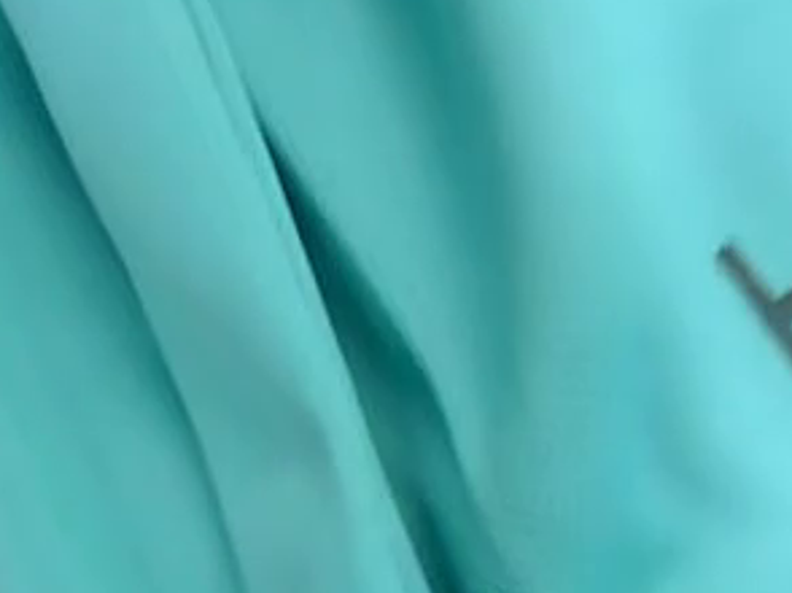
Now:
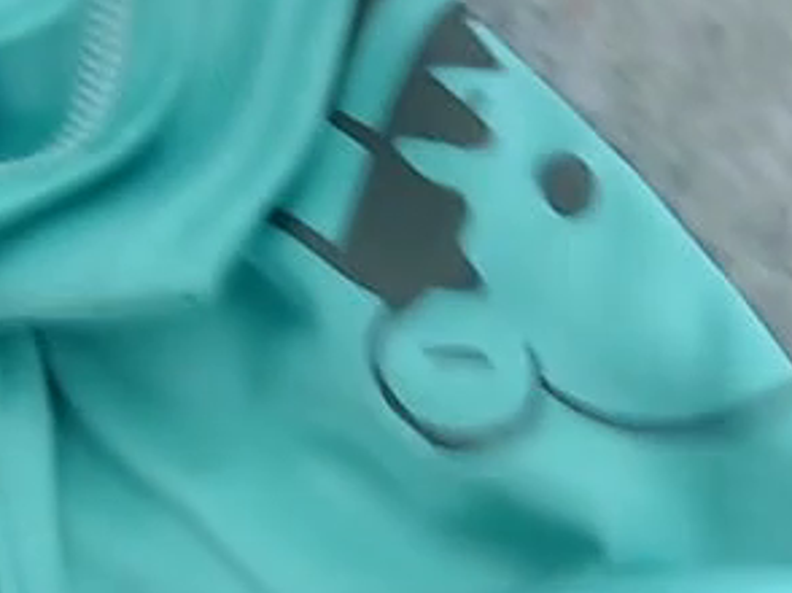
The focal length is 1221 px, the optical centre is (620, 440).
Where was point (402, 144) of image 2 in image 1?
out of view
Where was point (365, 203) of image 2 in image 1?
out of view
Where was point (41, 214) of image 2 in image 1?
out of view
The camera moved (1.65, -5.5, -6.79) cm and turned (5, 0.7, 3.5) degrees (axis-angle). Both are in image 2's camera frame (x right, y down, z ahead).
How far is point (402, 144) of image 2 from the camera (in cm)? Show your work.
Match in image 1: out of view, so can't triangulate
Estimated depth ≈ 18.9 cm
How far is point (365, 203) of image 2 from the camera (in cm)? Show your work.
Match in image 1: out of view, so can't triangulate
Estimated depth ≈ 18.7 cm
